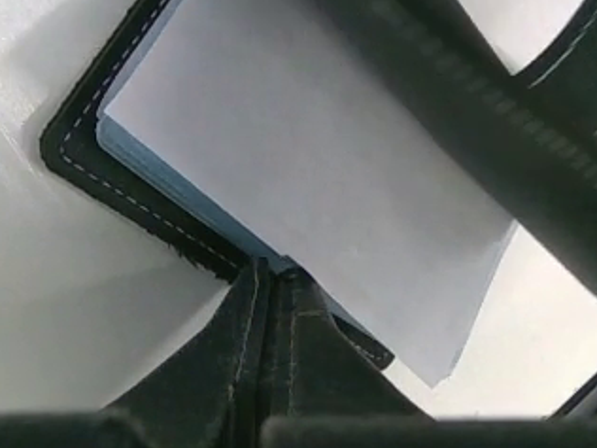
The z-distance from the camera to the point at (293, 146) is 13.4 cm.
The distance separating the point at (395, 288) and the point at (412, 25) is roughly 6.0 cm.
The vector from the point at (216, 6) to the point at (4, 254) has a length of 5.8 cm.
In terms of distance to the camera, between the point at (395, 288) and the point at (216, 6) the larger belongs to the point at (395, 288).
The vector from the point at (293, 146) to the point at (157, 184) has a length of 2.6 cm.
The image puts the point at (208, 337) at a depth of 10.4 cm.
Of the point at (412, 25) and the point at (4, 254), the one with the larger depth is the point at (4, 254).
